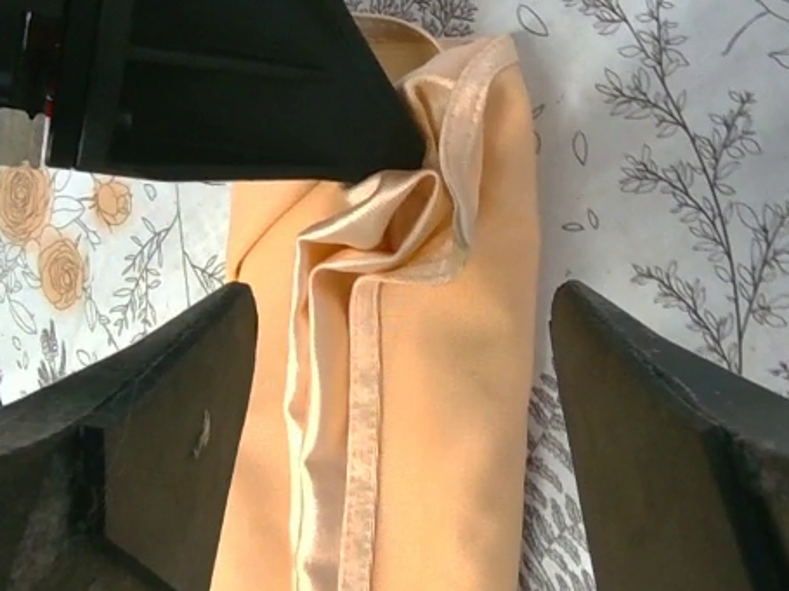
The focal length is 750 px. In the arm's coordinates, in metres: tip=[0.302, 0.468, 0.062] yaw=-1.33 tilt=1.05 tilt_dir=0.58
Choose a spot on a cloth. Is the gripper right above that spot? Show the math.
Cloth: at (385, 266)
Spot straight below the gripper: (486, 292)
Offset right in the image ≈ -0.017 m
Offset up in the image ≈ 0.006 m
Image right, in the arm's axes = (cos(yaw), sin(yaw)) = (cos(-1.33), sin(-1.33)) = (0.238, -0.971)
Image up, in the arm's axes = (-sin(yaw), cos(yaw)) = (0.971, 0.238)
Move = offset right × image right + offset up × image up = -0.017 × (0.238, -0.971) + 0.006 × (0.971, 0.238) = (0.002, 0.018) m
Goal = tip + move = (0.302, 0.468) + (0.002, 0.018) = (0.304, 0.486) m
Distance to move = √(0.002² + 0.018²) = 0.018 m
Lined up (within 0.02 m)? 0.018 < 0.02, so yes
